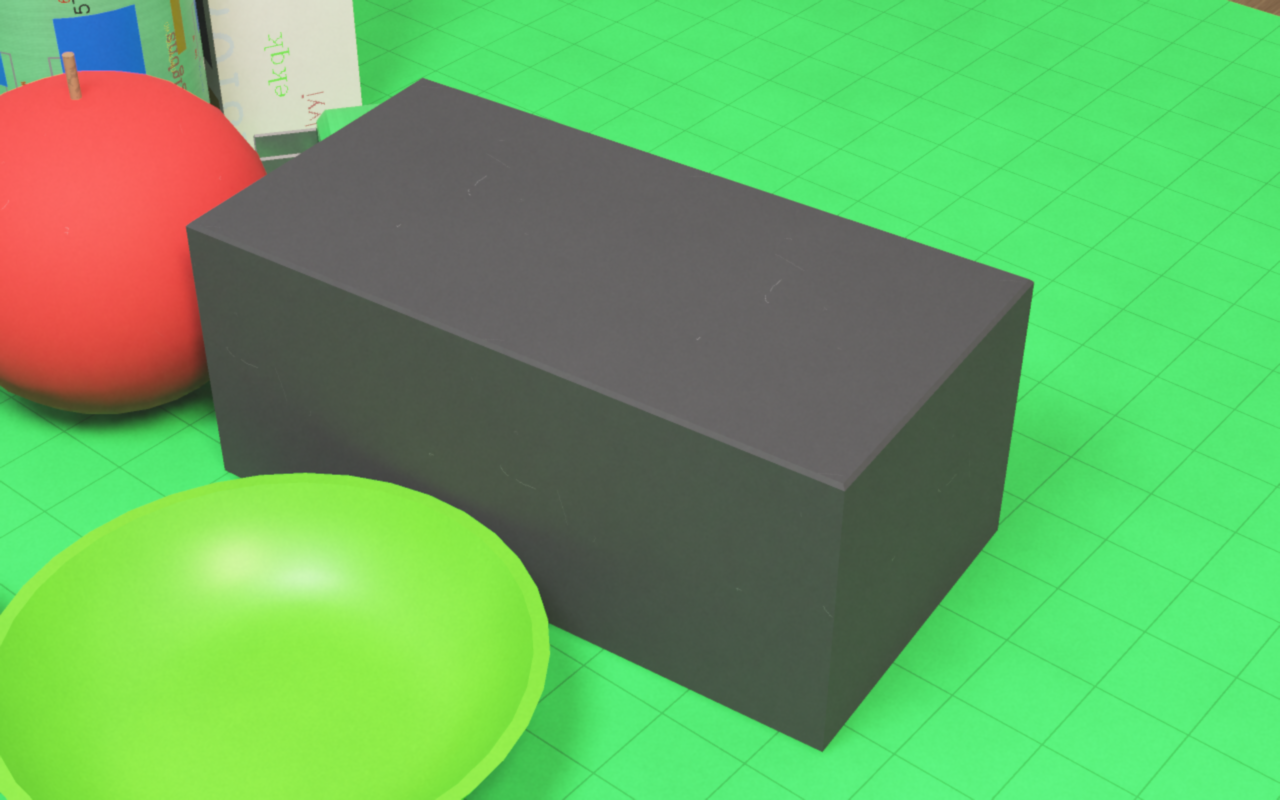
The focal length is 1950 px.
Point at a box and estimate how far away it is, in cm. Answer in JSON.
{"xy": [626, 387], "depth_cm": 35.1}
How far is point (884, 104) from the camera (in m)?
0.572
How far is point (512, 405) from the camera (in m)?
0.366
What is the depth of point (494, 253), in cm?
38.6
